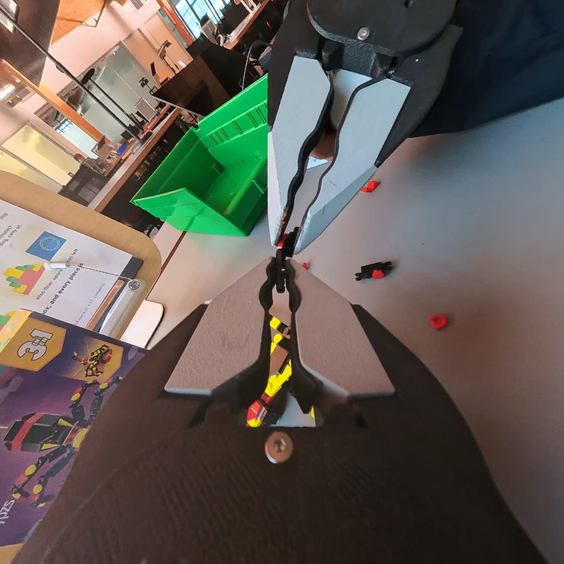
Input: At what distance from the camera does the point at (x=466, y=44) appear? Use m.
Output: about 0.163 meters
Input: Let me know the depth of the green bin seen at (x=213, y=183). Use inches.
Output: about 21.7 inches
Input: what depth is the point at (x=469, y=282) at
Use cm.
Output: about 14.8 centimeters
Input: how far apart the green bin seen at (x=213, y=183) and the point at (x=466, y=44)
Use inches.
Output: about 19.2 inches
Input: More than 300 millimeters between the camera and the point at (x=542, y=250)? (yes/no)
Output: no
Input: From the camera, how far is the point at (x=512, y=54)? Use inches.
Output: about 6.4 inches
